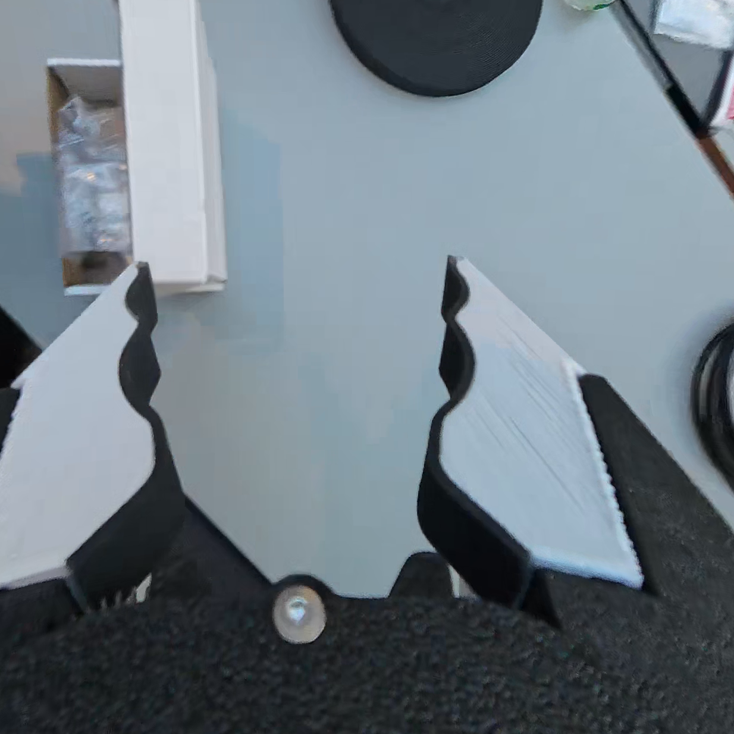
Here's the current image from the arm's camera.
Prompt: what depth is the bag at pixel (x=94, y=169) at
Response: 11.3 inches

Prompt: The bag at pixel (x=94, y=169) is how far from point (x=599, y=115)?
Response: 17.5 inches

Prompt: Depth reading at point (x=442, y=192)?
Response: 16.5 inches

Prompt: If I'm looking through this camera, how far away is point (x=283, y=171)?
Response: 14.6 inches

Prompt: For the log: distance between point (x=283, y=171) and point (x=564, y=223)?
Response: 10.4 inches

